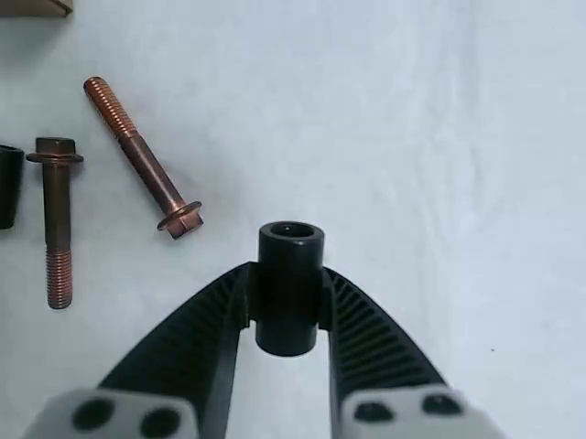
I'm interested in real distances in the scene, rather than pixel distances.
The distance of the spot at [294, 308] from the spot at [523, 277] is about eleven centimetres.
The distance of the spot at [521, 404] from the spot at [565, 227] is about eight centimetres.
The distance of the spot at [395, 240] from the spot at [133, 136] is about twelve centimetres.
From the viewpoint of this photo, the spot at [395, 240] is eighteen centimetres away.
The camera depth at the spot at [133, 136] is seventeen centimetres.
